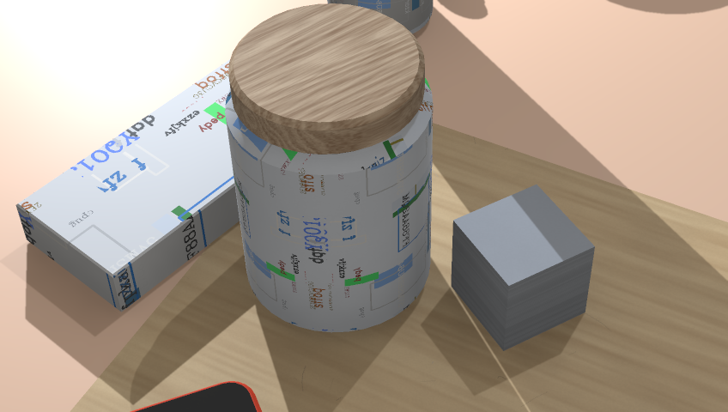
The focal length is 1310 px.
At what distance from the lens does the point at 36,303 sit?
1.756 feet

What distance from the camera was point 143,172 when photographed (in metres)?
0.55

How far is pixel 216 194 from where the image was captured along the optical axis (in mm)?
544

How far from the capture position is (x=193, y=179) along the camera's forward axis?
1.806 feet

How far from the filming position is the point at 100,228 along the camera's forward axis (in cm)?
53.2

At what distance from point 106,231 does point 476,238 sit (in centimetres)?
15.1

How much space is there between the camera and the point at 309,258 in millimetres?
483

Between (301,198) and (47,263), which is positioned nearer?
(301,198)

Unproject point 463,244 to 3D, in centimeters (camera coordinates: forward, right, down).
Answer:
(50.8, 3.9, 1.5)

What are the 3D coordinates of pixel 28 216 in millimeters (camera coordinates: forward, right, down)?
(541, -139, 4)

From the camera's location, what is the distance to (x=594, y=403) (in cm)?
49.3

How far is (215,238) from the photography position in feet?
1.82

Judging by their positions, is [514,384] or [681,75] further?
[681,75]

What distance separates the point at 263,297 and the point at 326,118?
10.6 cm

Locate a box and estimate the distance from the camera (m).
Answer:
(142, 197), 0.544 m

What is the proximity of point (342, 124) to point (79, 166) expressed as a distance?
16.4 cm

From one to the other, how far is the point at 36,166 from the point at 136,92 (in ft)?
0.21
